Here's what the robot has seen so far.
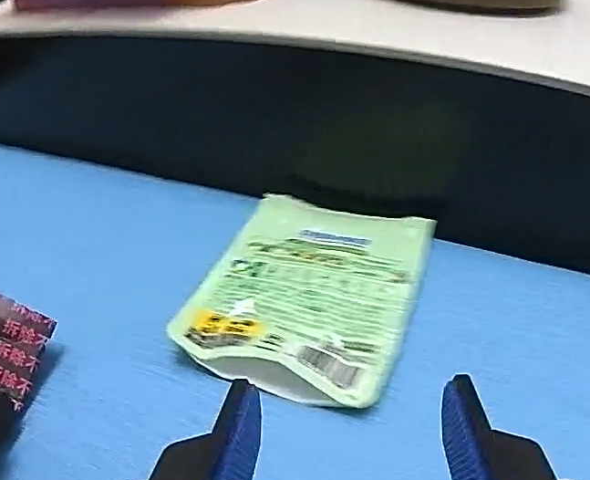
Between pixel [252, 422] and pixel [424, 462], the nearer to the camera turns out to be pixel [252, 422].
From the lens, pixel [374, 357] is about 22.9 centimetres away.
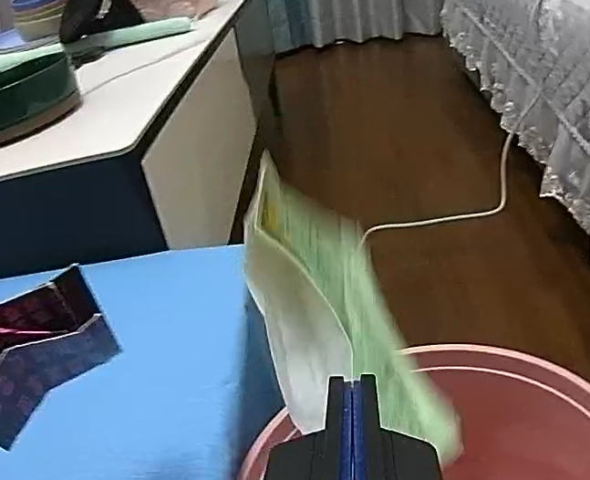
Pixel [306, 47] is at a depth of 218.1 centimetres.
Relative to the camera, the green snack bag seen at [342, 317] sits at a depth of 14.6 centimetres.
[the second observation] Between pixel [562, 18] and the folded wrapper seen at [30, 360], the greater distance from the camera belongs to pixel [562, 18].
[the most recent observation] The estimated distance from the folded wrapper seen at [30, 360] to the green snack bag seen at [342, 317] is 13.8 centimetres.
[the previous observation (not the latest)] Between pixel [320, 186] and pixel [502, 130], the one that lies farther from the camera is pixel [320, 186].
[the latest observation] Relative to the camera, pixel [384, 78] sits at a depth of 175.1 centimetres.
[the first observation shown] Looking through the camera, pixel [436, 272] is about 26.7 centimetres away.
